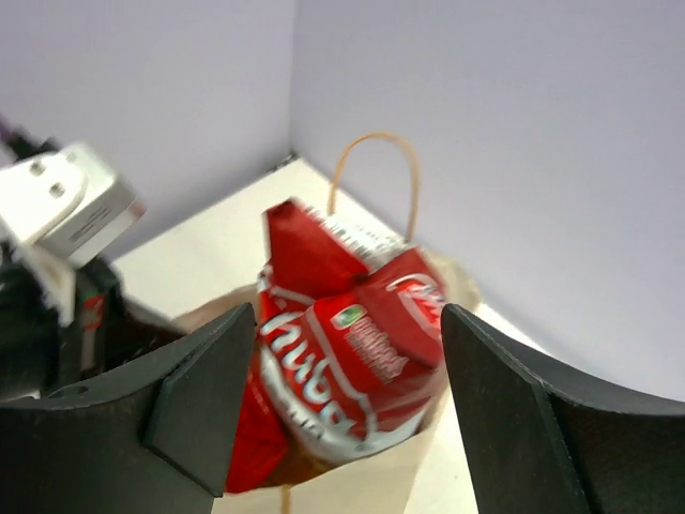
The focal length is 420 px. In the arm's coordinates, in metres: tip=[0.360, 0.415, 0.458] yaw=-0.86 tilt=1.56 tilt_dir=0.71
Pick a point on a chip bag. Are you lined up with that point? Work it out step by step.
Chip bag: at (343, 365)
Where the gripper would land if it went straight down: (321, 420)
Error right in the picture ≈ 0.008 m
Error up in the picture ≈ 0.020 m
Picture right, in the arm's axes = (cos(yaw), sin(yaw)) = (cos(-0.86), sin(-0.86)) = (0.652, -0.758)
Picture up, in the arm's axes = (-sin(yaw), cos(yaw)) = (0.758, 0.652)
Move = error right × picture right + error up × picture up = 0.008 × (0.652, -0.758) + 0.020 × (0.758, 0.652) = (0.020, 0.007) m
New position = tip + move = (0.360, 0.415) + (0.020, 0.007) = (0.380, 0.422) m
Distance to move = √(0.020² + 0.007²) = 0.021 m
Lined up (within 0.02 m)? 0.021 ≥ 0.02, so no
